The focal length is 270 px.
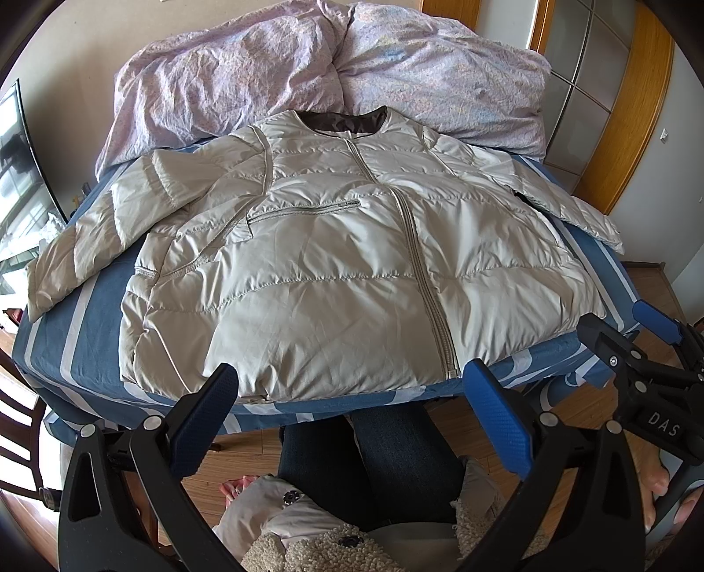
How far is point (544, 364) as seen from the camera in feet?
0.835

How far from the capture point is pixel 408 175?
348 mm

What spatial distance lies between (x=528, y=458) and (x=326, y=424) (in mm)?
439

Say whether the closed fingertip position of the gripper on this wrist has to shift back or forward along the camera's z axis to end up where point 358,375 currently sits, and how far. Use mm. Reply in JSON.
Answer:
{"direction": "forward", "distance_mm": 49}

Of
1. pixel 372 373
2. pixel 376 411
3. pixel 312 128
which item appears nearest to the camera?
pixel 372 373

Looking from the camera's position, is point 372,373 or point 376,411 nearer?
point 372,373

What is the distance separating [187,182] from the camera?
0.309 m

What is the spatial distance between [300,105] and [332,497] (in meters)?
0.697

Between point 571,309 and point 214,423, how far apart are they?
0.341 meters

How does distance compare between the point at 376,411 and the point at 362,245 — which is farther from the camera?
the point at 376,411

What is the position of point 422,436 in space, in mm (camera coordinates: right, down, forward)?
(111, 233, 365)

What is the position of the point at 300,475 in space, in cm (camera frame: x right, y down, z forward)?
(-7.4, 27.5, 32.1)

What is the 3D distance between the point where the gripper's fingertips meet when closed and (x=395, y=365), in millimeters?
69

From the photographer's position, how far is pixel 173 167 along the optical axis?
0.320 metres

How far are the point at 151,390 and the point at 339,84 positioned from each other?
63.6 cm

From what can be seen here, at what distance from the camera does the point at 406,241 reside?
0.869ft

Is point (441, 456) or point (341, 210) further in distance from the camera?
point (441, 456)

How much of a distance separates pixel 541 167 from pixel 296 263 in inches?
30.10

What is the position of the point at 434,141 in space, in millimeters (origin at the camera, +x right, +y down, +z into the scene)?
(175, -305, 495)

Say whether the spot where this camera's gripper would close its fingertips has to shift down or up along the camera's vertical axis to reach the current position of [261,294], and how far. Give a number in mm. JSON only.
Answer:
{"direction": "up", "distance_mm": 28}

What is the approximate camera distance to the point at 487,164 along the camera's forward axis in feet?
1.449

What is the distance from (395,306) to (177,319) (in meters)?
0.190

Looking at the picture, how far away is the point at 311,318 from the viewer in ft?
0.625

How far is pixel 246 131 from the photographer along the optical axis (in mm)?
437

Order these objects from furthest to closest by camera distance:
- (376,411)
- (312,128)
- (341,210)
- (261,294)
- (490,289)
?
(312,128) > (376,411) > (341,210) > (490,289) > (261,294)

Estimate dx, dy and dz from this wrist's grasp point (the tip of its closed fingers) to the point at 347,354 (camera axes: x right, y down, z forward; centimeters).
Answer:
(-0.2, 1.2, 4.9)

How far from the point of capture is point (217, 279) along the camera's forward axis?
0.762 ft
